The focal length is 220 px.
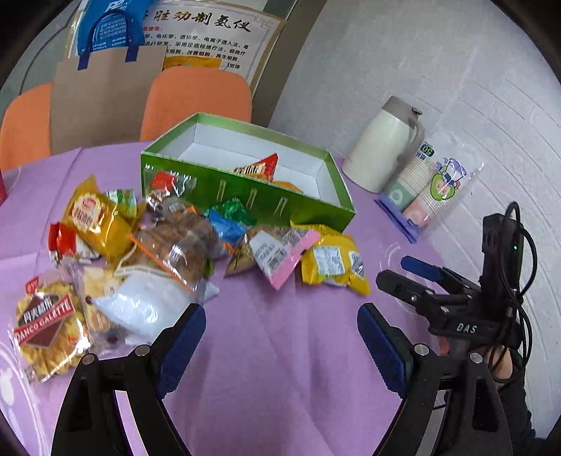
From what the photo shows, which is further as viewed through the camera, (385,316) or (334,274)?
(385,316)

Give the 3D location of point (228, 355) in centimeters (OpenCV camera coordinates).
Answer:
(-4.5, 9.3, 16.5)

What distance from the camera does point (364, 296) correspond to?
26.8cm

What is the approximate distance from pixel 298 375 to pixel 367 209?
0.378 metres

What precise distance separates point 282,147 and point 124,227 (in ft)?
1.098

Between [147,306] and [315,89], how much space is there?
0.939m

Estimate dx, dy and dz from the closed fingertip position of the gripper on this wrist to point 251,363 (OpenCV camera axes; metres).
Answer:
(-0.026, 0.067, 0.036)

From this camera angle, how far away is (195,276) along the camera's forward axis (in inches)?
5.97

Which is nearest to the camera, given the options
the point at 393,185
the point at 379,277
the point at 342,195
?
the point at 379,277

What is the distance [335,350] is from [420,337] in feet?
0.543

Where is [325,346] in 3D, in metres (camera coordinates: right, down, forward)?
(0.045, 0.102, 0.201)

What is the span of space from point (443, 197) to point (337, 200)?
0.268 metres

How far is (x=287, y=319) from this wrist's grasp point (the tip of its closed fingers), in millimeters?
88

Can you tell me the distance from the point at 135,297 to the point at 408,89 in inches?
28.62

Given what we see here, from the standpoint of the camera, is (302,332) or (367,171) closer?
(302,332)

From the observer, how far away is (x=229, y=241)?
8.32 inches

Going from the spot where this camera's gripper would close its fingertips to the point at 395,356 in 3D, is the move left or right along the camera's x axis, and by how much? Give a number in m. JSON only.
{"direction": "right", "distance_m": 0.044}

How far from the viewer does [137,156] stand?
0.296 meters

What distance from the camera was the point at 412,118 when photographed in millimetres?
367

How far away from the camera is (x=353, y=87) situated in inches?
22.23

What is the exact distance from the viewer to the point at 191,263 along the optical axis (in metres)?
0.153

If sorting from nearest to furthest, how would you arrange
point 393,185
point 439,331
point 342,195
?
1. point 439,331
2. point 342,195
3. point 393,185

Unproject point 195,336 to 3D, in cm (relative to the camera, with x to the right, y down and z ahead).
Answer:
(-4.2, 4.4, 9.2)

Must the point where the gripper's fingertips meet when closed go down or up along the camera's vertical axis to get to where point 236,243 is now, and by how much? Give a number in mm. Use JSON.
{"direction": "up", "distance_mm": 38}

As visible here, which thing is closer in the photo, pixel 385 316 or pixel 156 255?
pixel 156 255

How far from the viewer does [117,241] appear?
14.8 centimetres

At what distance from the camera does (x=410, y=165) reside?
41.8 centimetres
